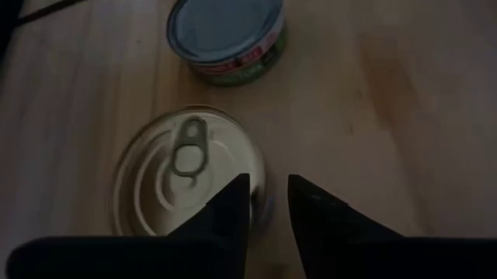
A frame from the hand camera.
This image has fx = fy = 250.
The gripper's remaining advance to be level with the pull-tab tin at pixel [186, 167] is 2.1 cm.
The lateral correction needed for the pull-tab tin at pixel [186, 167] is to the left.
